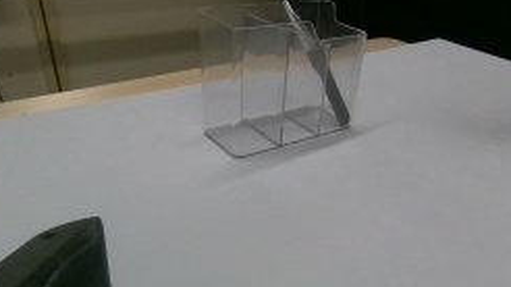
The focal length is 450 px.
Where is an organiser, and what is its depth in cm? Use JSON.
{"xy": [281, 53], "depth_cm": 32.7}
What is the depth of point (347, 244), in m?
0.277
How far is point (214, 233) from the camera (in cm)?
27.8
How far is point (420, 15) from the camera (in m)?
1.299
